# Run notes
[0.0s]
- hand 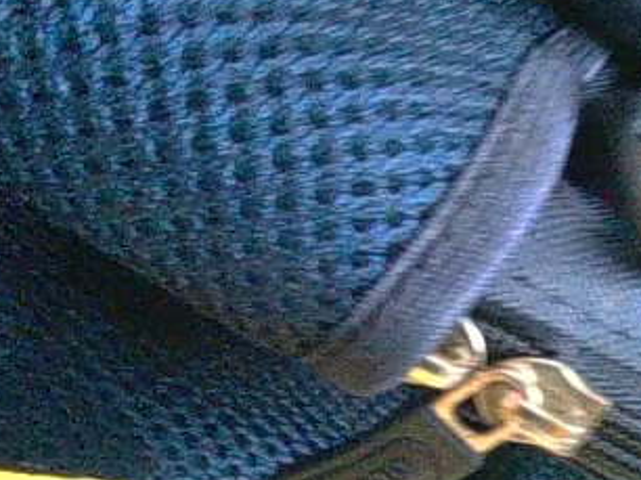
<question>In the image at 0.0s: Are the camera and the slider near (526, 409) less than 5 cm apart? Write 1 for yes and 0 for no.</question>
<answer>0</answer>
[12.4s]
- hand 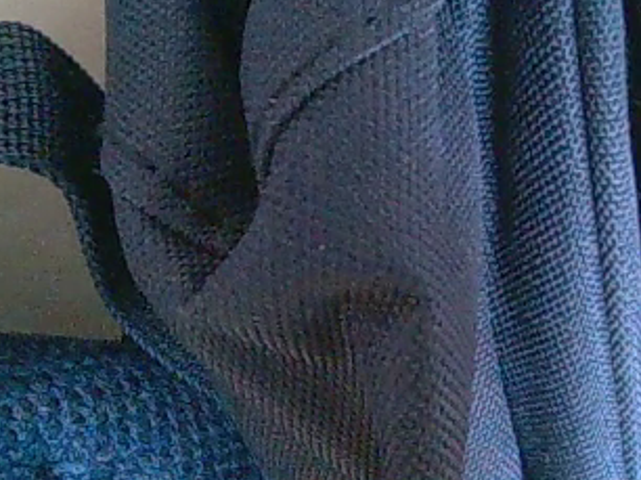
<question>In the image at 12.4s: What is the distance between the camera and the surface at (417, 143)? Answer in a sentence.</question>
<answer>The z-distance from the camera to the surface at (417, 143) is 8.1 cm.</answer>
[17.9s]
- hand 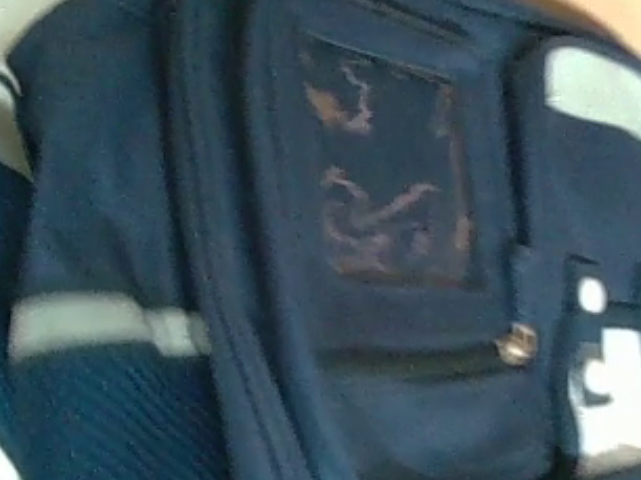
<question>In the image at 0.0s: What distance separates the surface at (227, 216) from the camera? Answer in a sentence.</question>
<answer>The camera depth at the surface at (227, 216) is 8.0 cm.</answer>
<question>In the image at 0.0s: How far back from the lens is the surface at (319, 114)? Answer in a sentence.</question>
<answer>The distance from the camera to the surface at (319, 114) is 7.8 cm.</answer>
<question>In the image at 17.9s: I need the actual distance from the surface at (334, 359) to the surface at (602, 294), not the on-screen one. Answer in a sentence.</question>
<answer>The distance of the surface at (334, 359) from the surface at (602, 294) is about 14.3 cm.</answer>
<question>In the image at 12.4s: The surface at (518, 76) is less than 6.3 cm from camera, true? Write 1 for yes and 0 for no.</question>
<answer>0</answer>
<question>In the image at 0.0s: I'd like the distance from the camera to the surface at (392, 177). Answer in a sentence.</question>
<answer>Looking through the camera, the surface at (392, 177) is about 7.9 cm away.</answer>
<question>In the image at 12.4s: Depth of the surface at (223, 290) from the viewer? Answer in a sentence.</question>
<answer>From where the picture was taken, the surface at (223, 290) is about 9.4 cm away.</answer>
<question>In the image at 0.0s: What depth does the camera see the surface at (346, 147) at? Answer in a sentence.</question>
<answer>The image puts the surface at (346, 147) at a depth of 7.8 cm.</answer>
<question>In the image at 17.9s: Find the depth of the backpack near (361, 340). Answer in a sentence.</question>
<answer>The distance between the lens and the backpack near (361, 340) is 24.5 cm.</answer>
